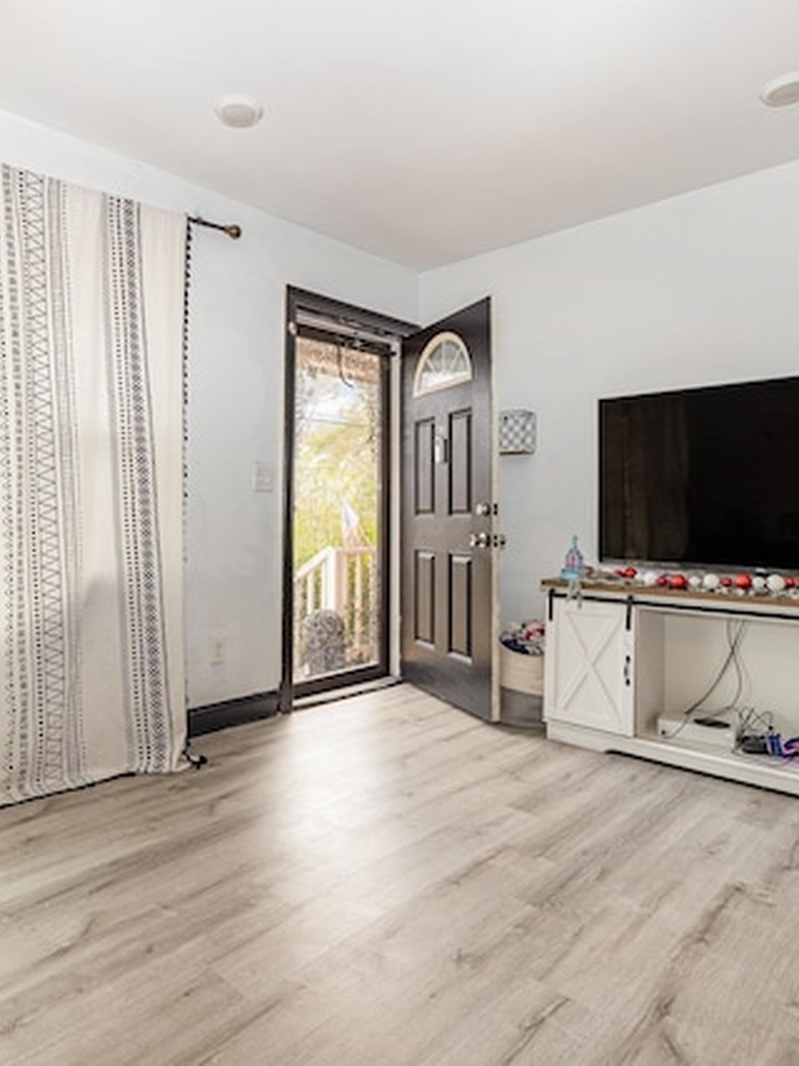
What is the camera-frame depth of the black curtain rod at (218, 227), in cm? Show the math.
Edges: (187, 222), (242, 233)
Real span across the line of sight ≈ 25.8 cm
Span in pixels = √((242 - 187)² + (233 - 222)²) = 56 px
Focal length ≈ 690 px
Distance = focal length × real span / span in pixels = 690 × 25.8 / 56 = 317.9 cm
